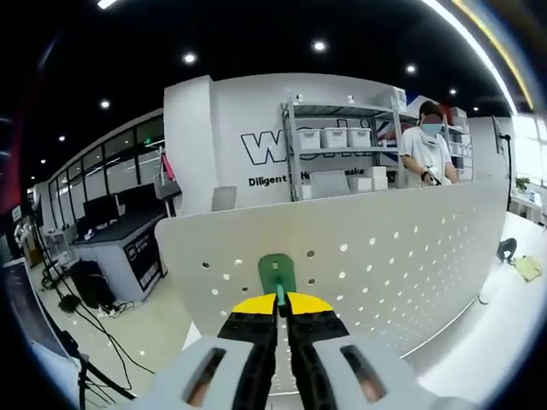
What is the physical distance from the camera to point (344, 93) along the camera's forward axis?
2.302 metres

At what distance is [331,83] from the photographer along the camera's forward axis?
7.381ft

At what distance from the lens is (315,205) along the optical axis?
0.115 metres

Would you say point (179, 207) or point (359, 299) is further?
point (179, 207)

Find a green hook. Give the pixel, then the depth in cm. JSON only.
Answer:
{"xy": [277, 272], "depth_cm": 12.3}

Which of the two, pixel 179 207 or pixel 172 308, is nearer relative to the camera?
pixel 172 308

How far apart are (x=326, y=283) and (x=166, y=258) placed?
128mm

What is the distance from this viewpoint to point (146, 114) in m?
2.406

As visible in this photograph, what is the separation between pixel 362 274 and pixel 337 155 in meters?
2.616

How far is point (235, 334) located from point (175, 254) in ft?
0.272

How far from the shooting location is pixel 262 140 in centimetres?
236.8

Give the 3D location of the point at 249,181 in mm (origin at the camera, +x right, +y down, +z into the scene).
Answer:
(-401, -387, 2483)

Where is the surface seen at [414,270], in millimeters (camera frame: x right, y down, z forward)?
(143, 64, 142)

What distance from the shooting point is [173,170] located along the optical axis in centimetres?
207.0

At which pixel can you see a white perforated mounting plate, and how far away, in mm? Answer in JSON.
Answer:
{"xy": [385, 248], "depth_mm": 129}

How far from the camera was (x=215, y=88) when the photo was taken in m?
2.121

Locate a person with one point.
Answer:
[427, 145]

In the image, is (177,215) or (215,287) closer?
(215,287)

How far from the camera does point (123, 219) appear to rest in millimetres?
1976

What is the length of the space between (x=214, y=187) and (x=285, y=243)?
2243 millimetres
